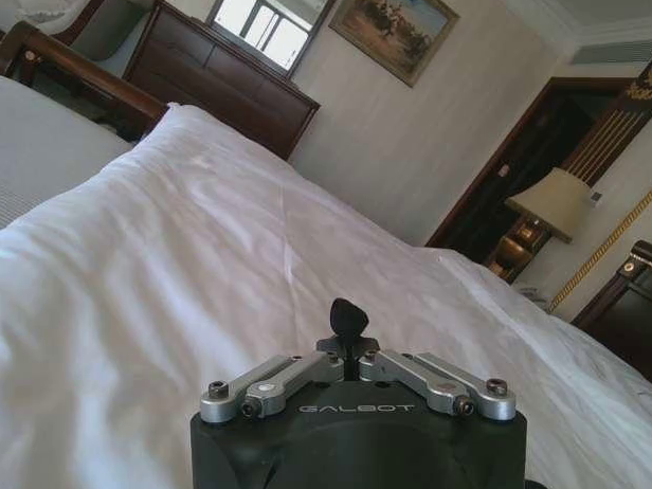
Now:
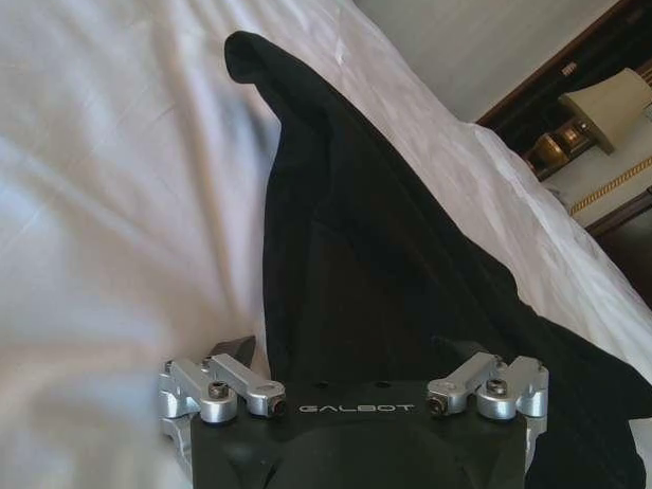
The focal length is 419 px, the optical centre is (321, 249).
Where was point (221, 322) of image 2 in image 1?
out of view
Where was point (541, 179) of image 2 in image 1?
[511, 280]
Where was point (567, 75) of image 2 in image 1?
[504, 176]
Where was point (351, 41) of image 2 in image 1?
[300, 236]
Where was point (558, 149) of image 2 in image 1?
[520, 248]
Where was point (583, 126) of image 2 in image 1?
[535, 223]
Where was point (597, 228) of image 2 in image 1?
[584, 319]
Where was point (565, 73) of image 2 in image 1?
[502, 175]
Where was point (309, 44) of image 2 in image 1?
[255, 281]
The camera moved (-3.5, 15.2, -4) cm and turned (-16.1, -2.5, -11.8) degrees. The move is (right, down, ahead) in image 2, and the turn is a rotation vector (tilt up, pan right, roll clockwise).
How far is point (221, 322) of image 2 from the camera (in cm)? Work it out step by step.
In image 1: out of view, so can't triangulate
Depth ≈ 17.8 cm
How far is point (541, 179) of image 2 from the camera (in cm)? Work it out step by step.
In image 1: (511, 280)
Lens distortion: small
With the camera's turn undone = (511, 280) rotated by (16.1, 2.5, 11.8) degrees = (536, 203)
Parallax in y = 203 − 179 = 24 px
Pixels from centre = 203 − 249 = -46 px
Depth = (focal length × move down − pixels from centre × move ahead) / parallax = (419 × 15.2 − (-46) × (-4)) / 24 = (6368.8 − 184) / 24 = 6184.8 / 24 = 257.7 cm
